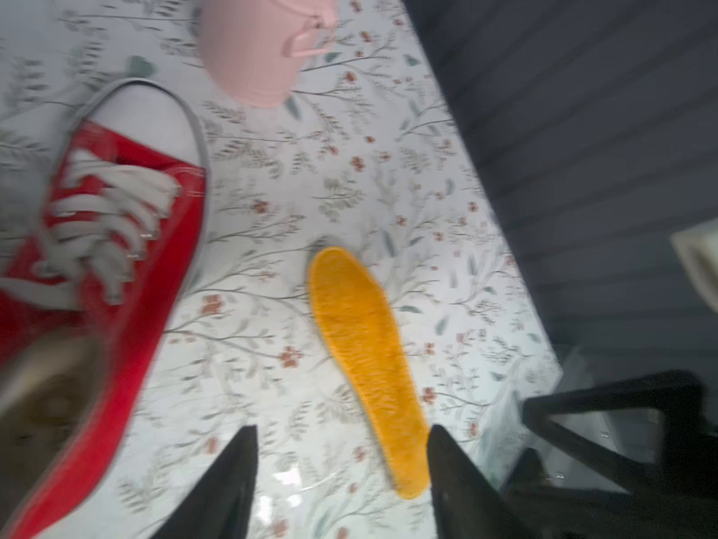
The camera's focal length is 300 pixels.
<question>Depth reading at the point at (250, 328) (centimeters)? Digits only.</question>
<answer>23.8</answer>
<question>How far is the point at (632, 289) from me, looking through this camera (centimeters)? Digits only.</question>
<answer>44.7</answer>
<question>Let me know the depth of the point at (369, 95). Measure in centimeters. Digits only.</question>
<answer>37.2</answer>
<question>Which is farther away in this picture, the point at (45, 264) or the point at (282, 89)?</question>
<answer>point at (282, 89)</answer>
